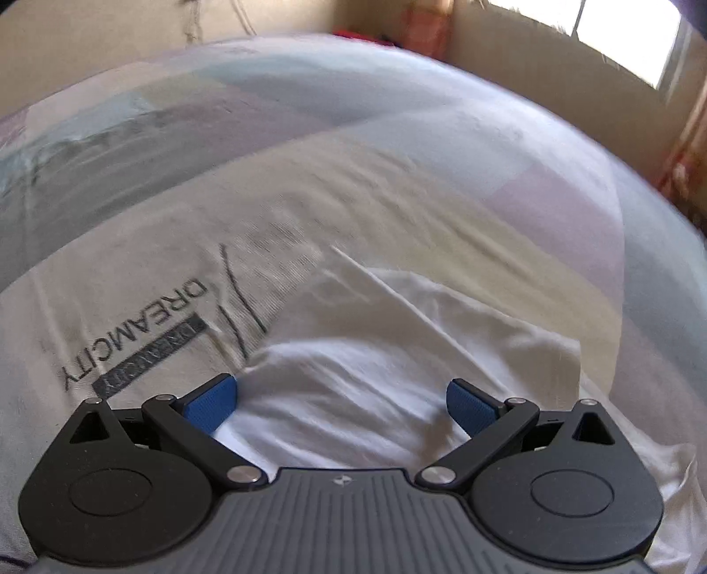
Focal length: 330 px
<question>Measure how much further back point (546, 257) is relative to the rumpled white shirt @ (353, 384).</question>
<answer>9.5 centimetres</answer>
<question>Which is the far one, point (160, 222) or point (109, 318)?</question>
<answer>point (160, 222)</answer>
<question>Where along the depth axis is point (302, 259), counting from the camera?</question>
<answer>20.7 centimetres</answer>
